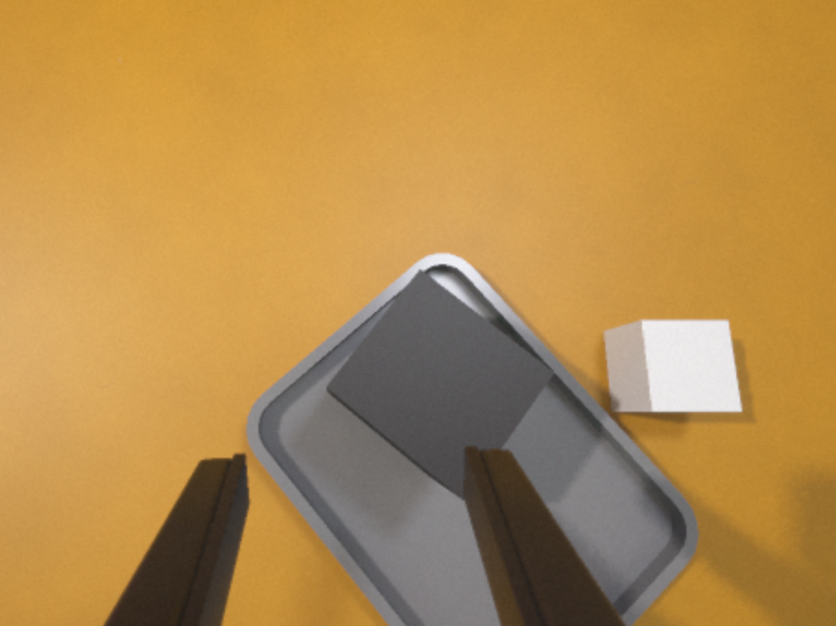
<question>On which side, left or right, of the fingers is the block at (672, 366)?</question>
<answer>Right</answer>
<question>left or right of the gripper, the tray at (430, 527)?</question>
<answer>Right</answer>
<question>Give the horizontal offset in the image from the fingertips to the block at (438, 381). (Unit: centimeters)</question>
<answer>Right: 2 cm</answer>
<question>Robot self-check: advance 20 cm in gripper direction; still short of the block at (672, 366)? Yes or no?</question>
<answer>No</answer>
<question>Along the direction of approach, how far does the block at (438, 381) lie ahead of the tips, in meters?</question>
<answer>0.05 m</answer>
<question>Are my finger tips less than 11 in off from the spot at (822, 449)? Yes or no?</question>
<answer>Yes</answer>
